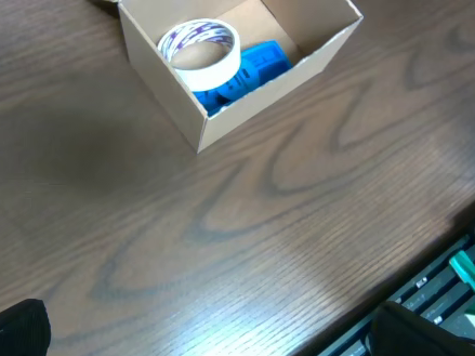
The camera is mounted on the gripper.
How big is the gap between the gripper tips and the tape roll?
38 cm

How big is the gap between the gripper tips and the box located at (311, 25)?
39 cm

